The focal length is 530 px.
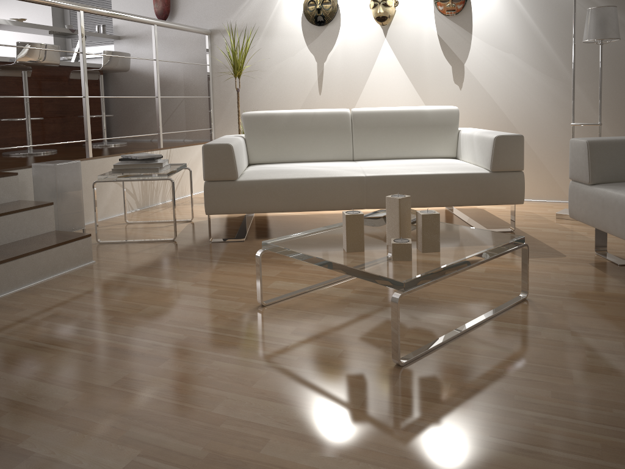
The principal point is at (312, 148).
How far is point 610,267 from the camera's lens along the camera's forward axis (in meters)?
2.42

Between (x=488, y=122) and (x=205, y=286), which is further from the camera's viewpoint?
(x=488, y=122)

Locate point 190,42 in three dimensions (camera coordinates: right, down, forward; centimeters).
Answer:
(-117, -102, 511)

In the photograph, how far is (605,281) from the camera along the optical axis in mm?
2236

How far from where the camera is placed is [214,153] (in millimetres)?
2884

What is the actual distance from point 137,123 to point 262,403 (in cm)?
448

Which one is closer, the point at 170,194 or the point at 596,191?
the point at 596,191

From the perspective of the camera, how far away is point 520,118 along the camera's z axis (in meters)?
4.01

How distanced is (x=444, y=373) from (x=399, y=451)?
382 millimetres

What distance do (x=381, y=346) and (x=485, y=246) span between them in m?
0.53

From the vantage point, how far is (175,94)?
5234 millimetres

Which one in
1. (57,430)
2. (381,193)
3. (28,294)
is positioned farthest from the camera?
(381,193)

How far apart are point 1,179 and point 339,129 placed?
77.5 inches

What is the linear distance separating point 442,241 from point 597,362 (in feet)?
2.05

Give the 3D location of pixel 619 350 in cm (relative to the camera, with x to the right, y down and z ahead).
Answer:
(94, 61, 163)

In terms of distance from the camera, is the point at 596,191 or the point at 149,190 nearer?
the point at 596,191

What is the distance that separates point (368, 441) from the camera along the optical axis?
1228 millimetres

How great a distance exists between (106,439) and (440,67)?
356 cm

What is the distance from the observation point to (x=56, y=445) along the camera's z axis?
125 cm

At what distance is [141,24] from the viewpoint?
532cm

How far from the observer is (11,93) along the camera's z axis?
14.9 ft

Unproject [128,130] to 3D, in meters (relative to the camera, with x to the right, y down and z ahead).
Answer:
(-1.89, -0.19, 5.50)

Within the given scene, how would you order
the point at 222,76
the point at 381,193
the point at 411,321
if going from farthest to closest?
the point at 222,76 > the point at 381,193 > the point at 411,321
